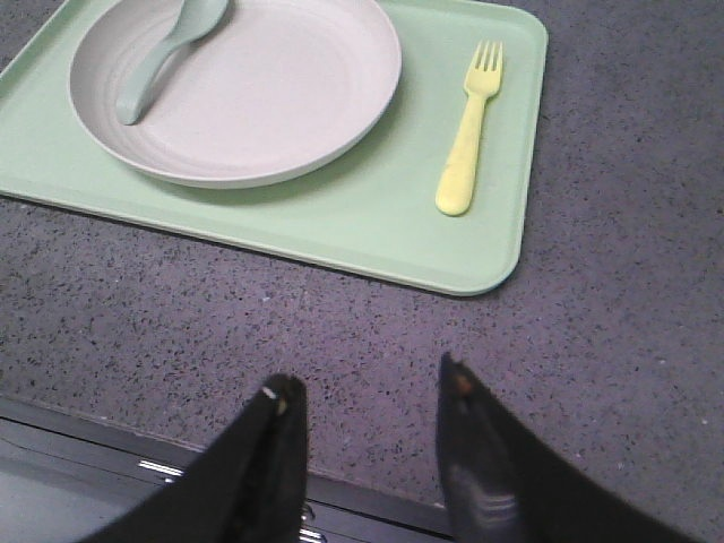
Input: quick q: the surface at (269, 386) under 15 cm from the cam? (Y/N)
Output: Y
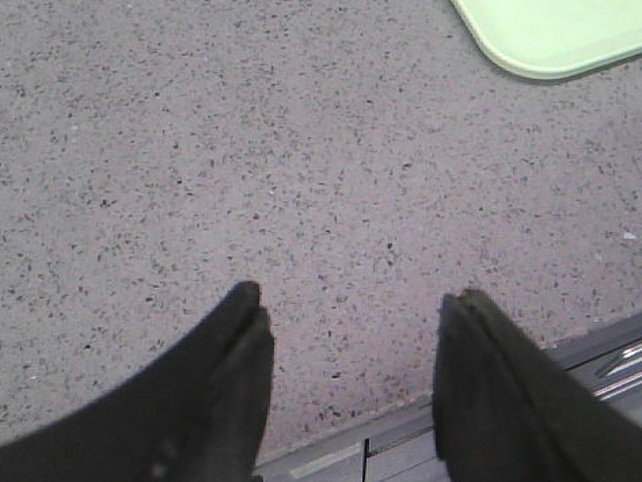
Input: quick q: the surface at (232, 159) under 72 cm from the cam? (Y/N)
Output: Y
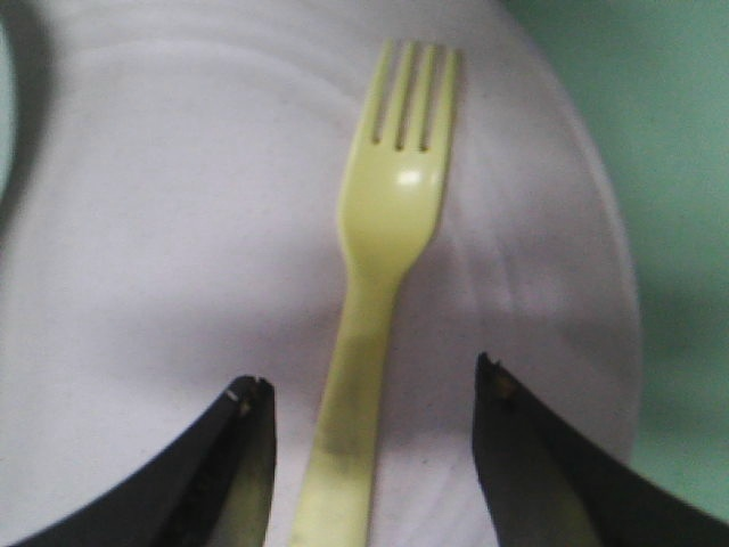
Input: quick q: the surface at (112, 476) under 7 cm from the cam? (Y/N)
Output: N
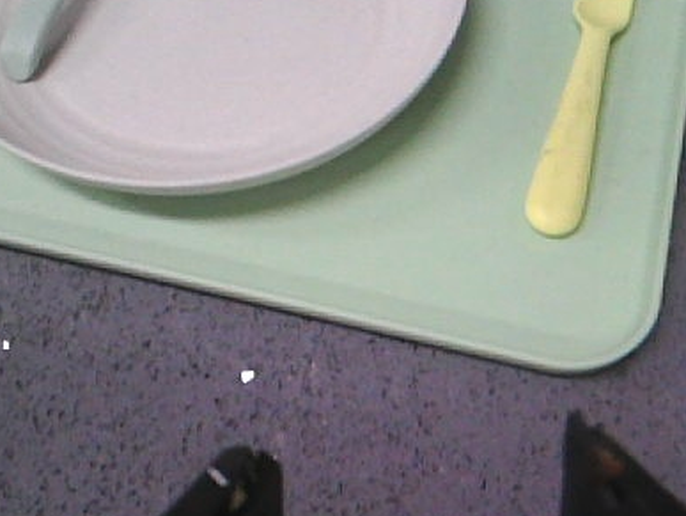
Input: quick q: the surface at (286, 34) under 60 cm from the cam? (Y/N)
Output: Y
